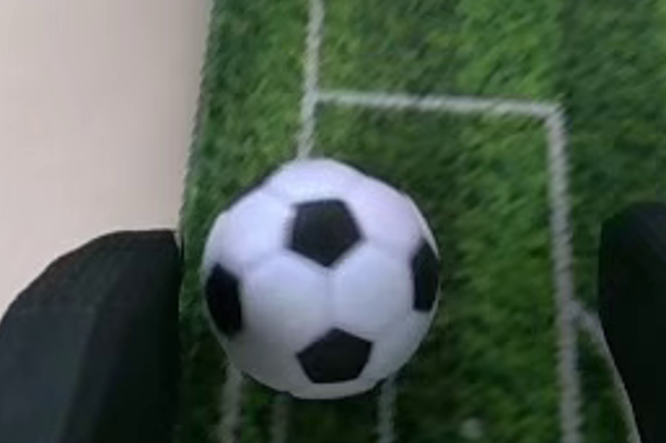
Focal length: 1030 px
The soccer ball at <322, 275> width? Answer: 2.3 cm wide.
